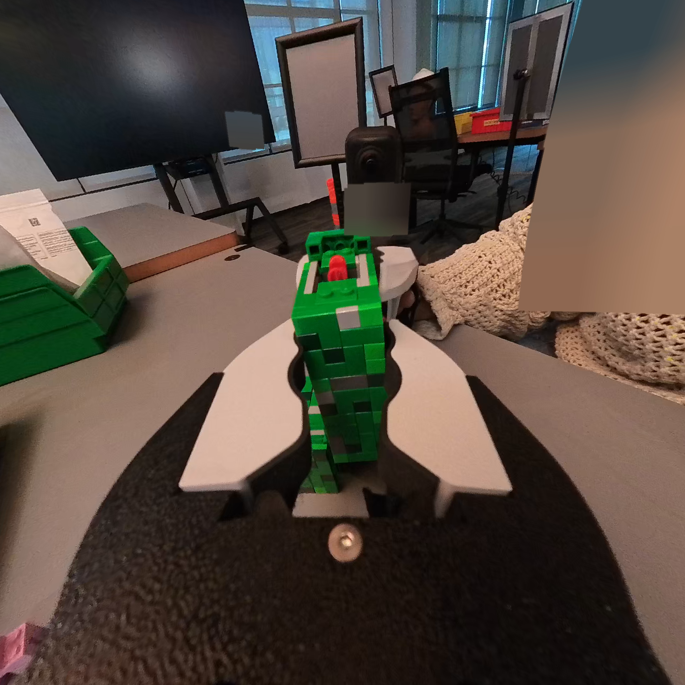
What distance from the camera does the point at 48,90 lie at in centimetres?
172.2

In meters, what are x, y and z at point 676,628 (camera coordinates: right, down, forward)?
(0.145, 0.125, 0.125)

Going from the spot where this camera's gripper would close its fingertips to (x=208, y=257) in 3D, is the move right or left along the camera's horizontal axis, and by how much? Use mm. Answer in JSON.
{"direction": "left", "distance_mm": 309}

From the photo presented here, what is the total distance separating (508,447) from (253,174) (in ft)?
14.99

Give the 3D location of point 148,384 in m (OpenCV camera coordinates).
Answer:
(-0.215, 0.047, 0.319)

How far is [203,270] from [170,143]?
7.597ft

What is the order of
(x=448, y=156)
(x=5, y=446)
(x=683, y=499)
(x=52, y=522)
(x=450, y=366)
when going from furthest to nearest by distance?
1. (x=448, y=156)
2. (x=5, y=446)
3. (x=52, y=522)
4. (x=683, y=499)
5. (x=450, y=366)

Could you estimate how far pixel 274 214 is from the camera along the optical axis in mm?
4190

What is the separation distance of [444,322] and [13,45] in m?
2.83

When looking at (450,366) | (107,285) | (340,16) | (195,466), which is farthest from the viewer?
(340,16)

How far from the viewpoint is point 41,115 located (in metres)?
1.74

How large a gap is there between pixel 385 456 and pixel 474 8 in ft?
24.15

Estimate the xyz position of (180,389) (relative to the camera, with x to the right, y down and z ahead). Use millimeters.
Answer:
(-172, 50, 305)

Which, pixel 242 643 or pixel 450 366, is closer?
pixel 242 643

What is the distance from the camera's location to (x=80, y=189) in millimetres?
2912

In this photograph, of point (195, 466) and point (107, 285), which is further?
point (107, 285)

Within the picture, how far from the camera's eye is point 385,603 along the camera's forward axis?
1.69 inches

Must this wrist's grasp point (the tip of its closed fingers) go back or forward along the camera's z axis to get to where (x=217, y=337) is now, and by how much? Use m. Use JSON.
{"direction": "forward", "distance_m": 0.235}

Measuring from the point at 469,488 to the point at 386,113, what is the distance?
2.99m

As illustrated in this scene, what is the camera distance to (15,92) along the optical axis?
1651mm

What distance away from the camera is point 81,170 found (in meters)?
1.93

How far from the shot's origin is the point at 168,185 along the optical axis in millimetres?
2307

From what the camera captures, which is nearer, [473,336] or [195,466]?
[195,466]

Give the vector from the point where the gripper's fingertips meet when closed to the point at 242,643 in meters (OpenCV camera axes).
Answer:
(-0.014, 0.050, -0.105)

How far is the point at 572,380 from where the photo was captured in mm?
239

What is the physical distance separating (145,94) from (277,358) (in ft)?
9.49

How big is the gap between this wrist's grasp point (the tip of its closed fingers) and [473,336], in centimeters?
21.0
